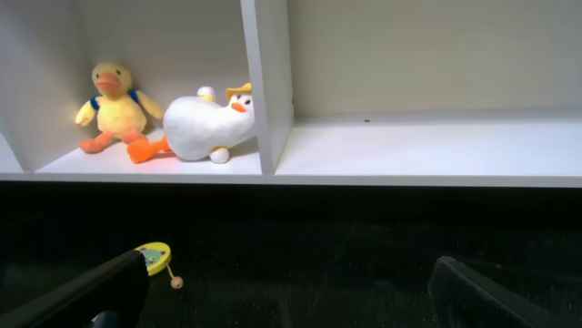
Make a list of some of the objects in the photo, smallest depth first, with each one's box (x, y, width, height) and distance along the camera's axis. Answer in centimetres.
white plush duck: [127, 83, 128, 80]; 33.4 cm
yellow plush duck: [75, 63, 89, 90]; 41.7 cm

